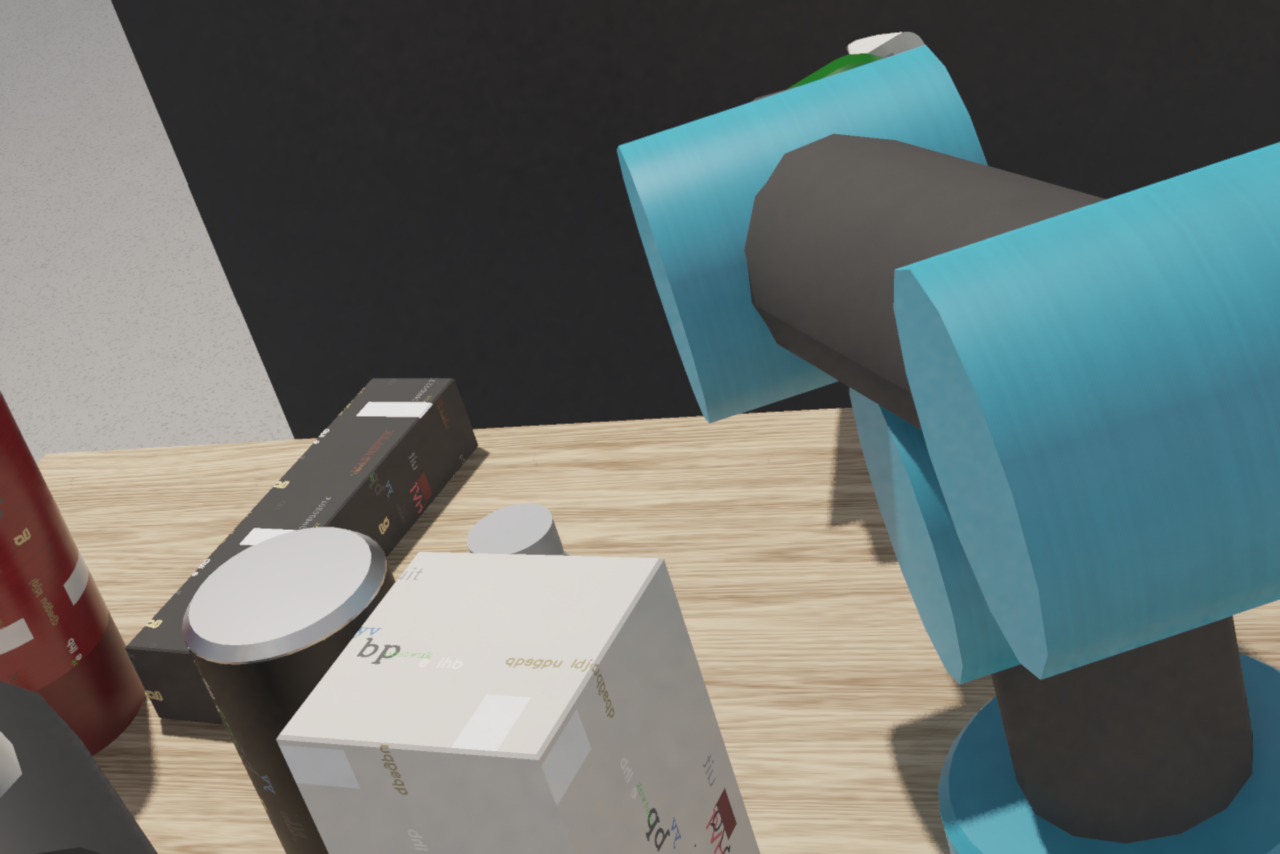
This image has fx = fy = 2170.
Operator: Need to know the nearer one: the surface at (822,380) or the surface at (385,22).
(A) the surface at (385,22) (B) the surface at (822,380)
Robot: B
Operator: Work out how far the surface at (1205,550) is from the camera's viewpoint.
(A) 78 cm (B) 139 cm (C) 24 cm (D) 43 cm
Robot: D
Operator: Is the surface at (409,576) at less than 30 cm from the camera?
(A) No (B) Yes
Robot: A
